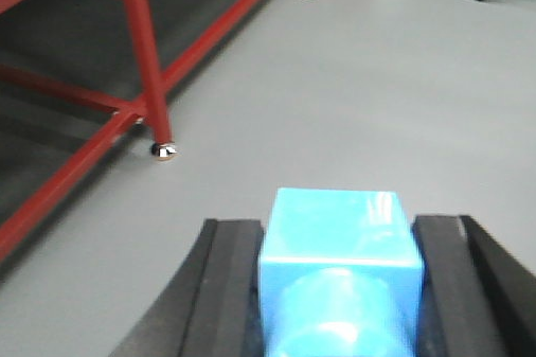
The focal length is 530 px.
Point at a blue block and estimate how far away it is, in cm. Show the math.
Location: (341, 263)
Opposite edges: (259, 285), (420, 288)
Span in the image = sqrt((420 - 259)**2 + (288 - 285)**2) = 161 px
Actual span ~ 3.0 cm
Distance from the camera = focal length * actual span / span in the image = 530 * 3.0 / 161 = 9.9 cm
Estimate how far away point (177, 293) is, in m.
0.092
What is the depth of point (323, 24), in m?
2.302
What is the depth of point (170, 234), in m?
1.417
